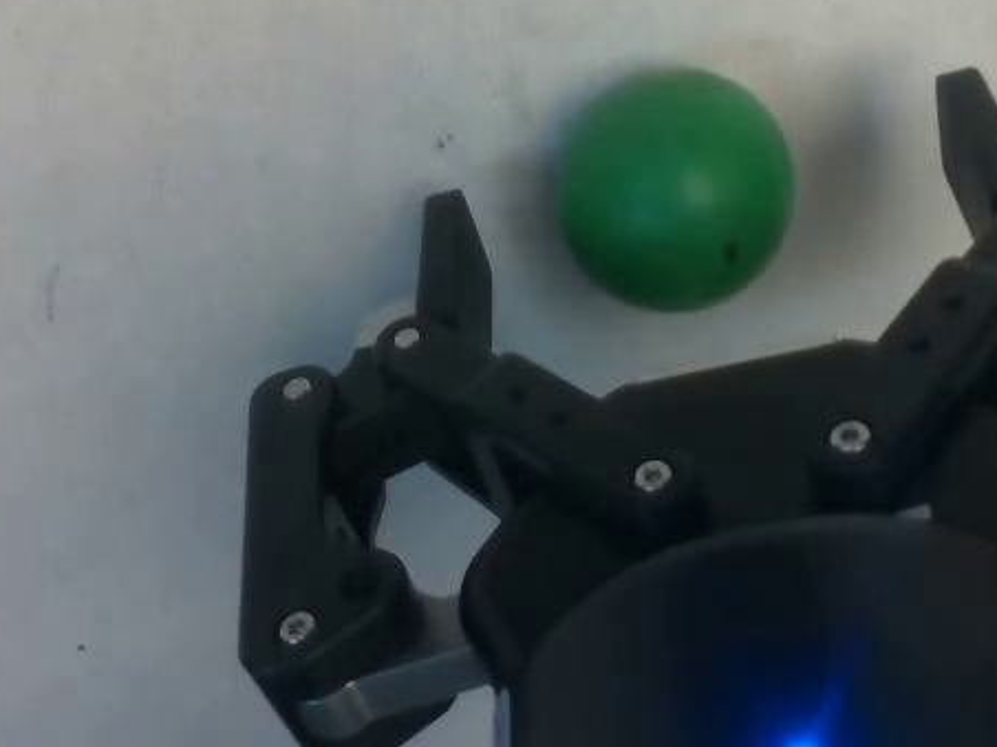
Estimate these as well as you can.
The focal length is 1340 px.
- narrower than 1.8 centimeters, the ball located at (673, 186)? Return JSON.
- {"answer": false}
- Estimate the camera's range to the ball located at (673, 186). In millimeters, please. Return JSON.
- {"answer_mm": 224}
